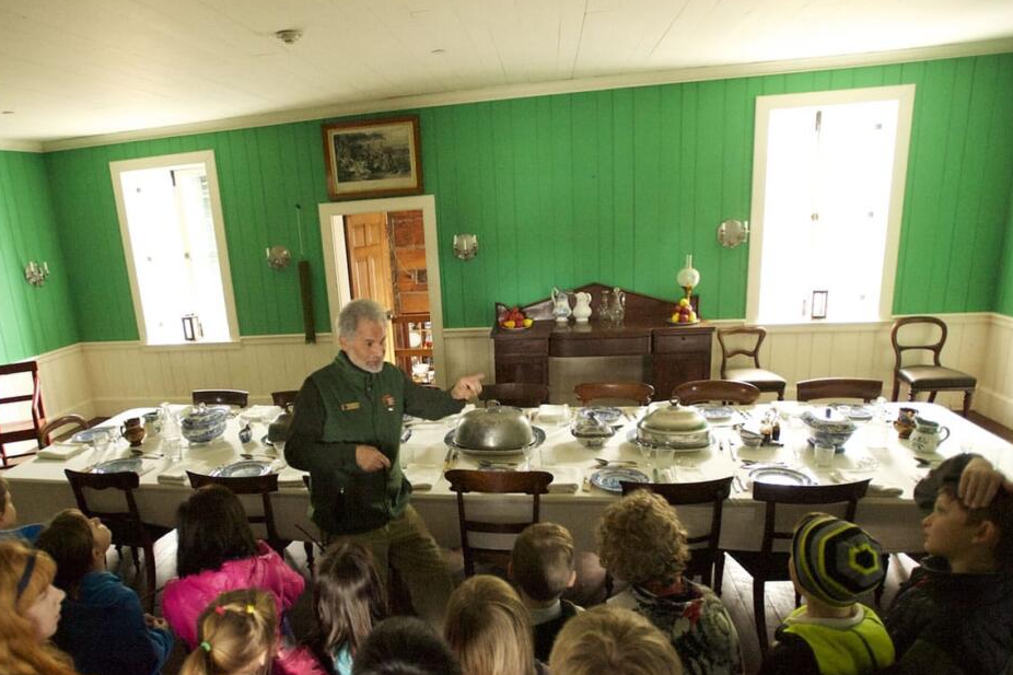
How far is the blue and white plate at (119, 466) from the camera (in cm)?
371.1
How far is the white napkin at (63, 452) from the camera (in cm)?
400.8
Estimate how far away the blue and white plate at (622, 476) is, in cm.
299.8
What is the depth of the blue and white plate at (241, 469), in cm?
352.3
